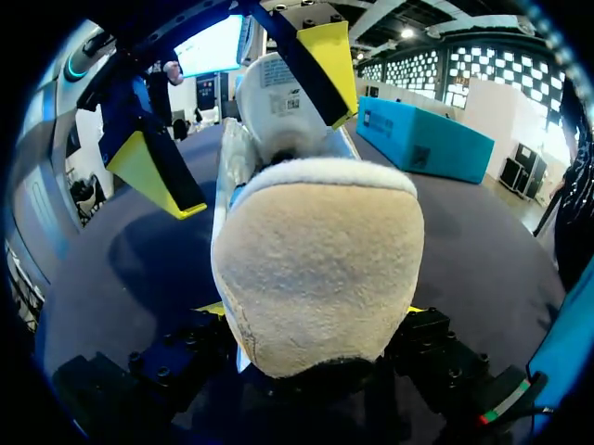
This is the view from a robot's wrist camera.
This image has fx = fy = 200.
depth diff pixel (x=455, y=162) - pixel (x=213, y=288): 20.7 centimeters
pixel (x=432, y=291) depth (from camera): 14.8 centimeters
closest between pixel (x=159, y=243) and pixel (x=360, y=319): pixel (x=360, y=319)
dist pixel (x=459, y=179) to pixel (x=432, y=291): 40.3 centimeters
